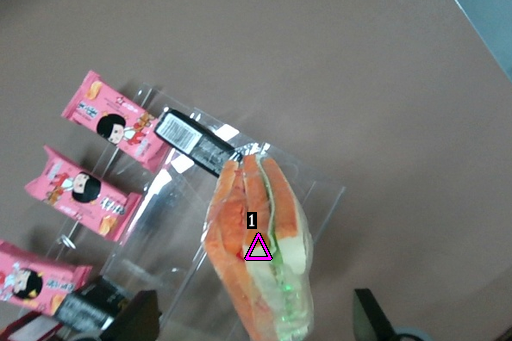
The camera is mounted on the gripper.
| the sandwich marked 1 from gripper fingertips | 0.021 m. |
